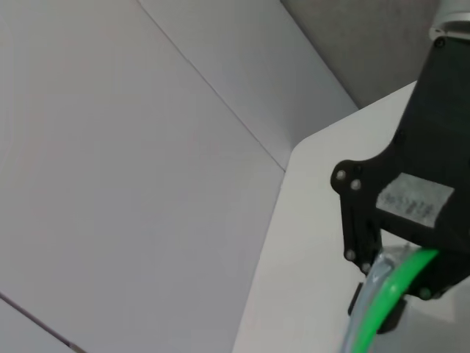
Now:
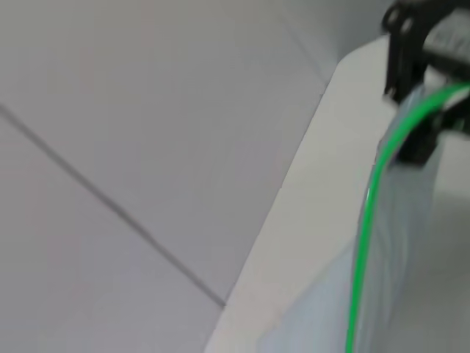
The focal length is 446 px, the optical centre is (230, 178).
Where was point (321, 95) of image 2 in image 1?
[279, 185]
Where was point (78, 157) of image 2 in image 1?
[36, 300]
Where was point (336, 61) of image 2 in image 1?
[290, 148]
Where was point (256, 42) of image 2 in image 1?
[212, 144]
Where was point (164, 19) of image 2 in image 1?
[119, 138]
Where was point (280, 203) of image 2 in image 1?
[252, 307]
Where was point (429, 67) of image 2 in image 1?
[383, 231]
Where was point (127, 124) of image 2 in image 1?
[87, 253]
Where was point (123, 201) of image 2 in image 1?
[87, 339]
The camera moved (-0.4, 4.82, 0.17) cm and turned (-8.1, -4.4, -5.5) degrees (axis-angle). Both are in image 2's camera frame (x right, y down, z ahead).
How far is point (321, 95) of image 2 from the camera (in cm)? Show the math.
In image 1: (279, 185)
Lens distortion: small
With the camera's turn undone = (279, 185) rotated by (8.1, 4.4, 5.5) degrees = (317, 128)
Shift in y = 128 - 95 = 33 px
Pixels from centre = 128 - 178 = -50 px
Depth = (focal length · move down - pixels from centre · move ahead) / shift = (446 · 4.82 - (-50) · 0.17) / 33 = (2149.72 - (-8.5)) / 33 = 2158.22 / 33 = 65.4 cm
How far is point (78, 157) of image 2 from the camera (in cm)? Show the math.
In image 1: (36, 300)
Lens distortion: small
With the camera's turn undone = (36, 300) rotated by (8.1, 4.4, 5.5) degrees = (72, 215)
Shift in y = 215 - 157 = 58 px
Pixels from centre = 215 - 178 = 37 px
Depth = (focal length · move down - pixels from centre · move ahead) / shift = (446 · 4.82 - 37 · 0.17) / 58 = (2149.72 - 6.29) / 58 = 2143.43 / 58 = 37.0 cm
